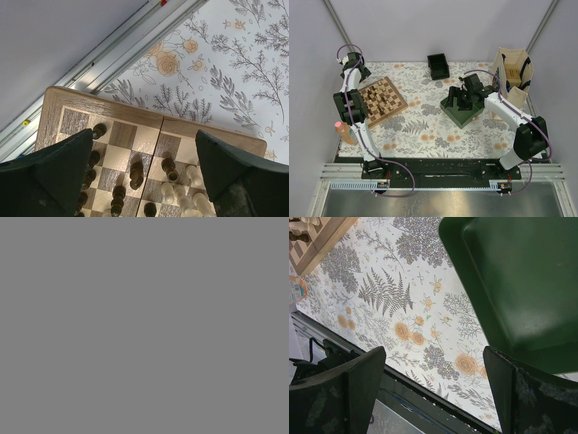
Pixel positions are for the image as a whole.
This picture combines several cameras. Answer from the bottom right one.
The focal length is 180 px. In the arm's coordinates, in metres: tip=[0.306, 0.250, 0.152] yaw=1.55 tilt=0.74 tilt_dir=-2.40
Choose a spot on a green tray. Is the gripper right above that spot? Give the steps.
Green tray: pixel (515, 275)
Where the gripper would land: (485, 311)
Offset right in the image ≈ 0.035 m
Offset up in the image ≈ 0.052 m
Image right, in the arm's axes = (cos(yaw), sin(yaw)) = (cos(1.55), sin(1.55)) = (0.021, 1.000)
Image up, in the arm's axes = (-sin(yaw), cos(yaw)) = (-1.000, 0.021)
Move = offset right × image right + offset up × image up = 0.035 × (0.021, 1.000) + 0.052 × (-1.000, 0.021) = (-0.051, 0.036) m
Goal = tip + move = (0.306, 0.250) + (-0.051, 0.036) = (0.255, 0.286) m
Length of the move = √((-0.051)² + 0.036²) = 0.062 m
Lined up (within 0.02 m)? 0.062 ≥ 0.02, so no
